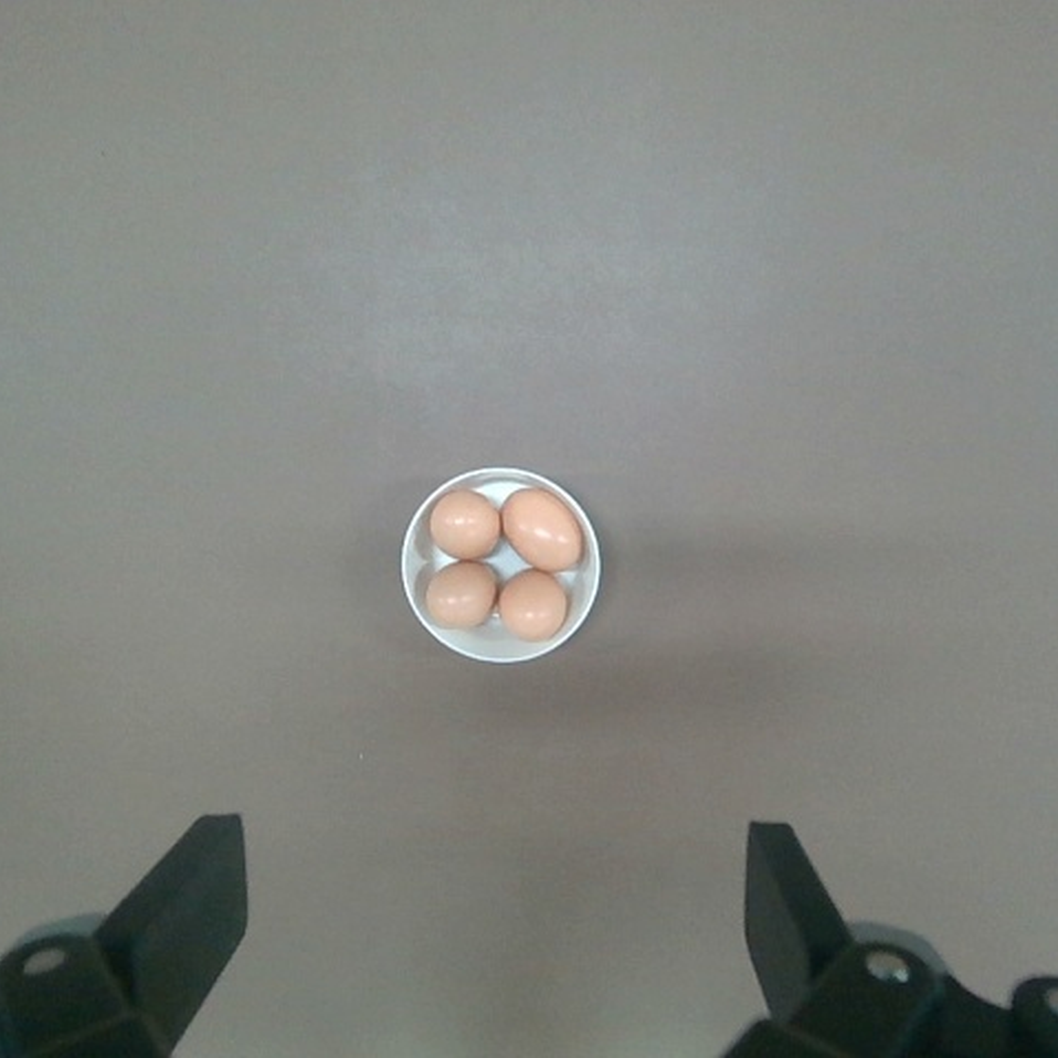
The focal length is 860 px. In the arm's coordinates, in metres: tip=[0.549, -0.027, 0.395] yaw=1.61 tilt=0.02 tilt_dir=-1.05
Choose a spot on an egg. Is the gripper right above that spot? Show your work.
Egg: at (542, 529)
Going straight down, the gripper lands at: (549, 556)
Error right in the picture ~ -0.003 m
Error up in the picture ~ 0.016 m
Picture right, in the arm's axes = (cos(yaw), sin(yaw)) = (cos(1.61), sin(1.61)) = (-0.039, 0.999)
Picture up, in the arm's axes = (-sin(yaw), cos(yaw)) = (-0.999, -0.039)
Move = error right * picture right + error up * picture up = -0.003 * (-0.039, 0.999) + 0.016 * (-0.999, -0.039) = (-0.016, -0.004) m
Goal = tip + move = (0.549, -0.027) + (-0.016, -0.004) = (0.533, -0.031) m
Distance to move = sqrt((-0.016)**2 + (-0.004)**2) = 0.016 m
Lined up (within 0.02 m)? 0.016 < 0.02, so yes
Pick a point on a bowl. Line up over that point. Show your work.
Bowl: at (489, 643)
Going straight down, the gripper lands at: (549, 556)
Error right in the picture ~ -0.037 m
Error up in the picture ~ -0.056 m
Picture right, in the arm's axes = (cos(yaw), sin(yaw)) = (cos(1.61), sin(1.61)) = (-0.039, 0.999)
Picture up, in the arm's axes = (-sin(yaw), cos(yaw)) = (-0.999, -0.039)
Move = error right * picture right + error up * picture up = -0.037 * (-0.039, 0.999) + (-0.056) * (-0.999, -0.039) = (0.057, -0.035) m
Goal = tip + move = (0.549, -0.027) + (0.057, -0.035) = (0.606, -0.062) m
Distance to move = sqrt(0.057**2 + (-0.035)**2) = 0.067 m
Lined up already (within 0.02 m)? 0.067 >= 0.02, so no
